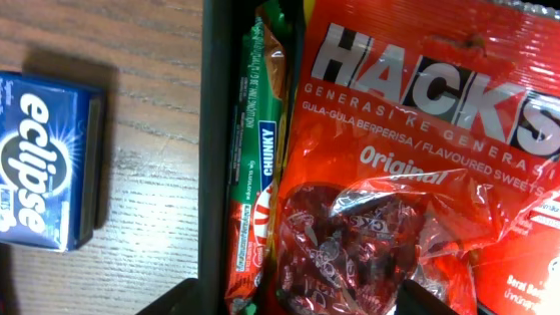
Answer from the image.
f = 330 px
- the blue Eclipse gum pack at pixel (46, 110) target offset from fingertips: 10.4 centimetres to the left; 3.9 centimetres up; 6.3 centimetres forward
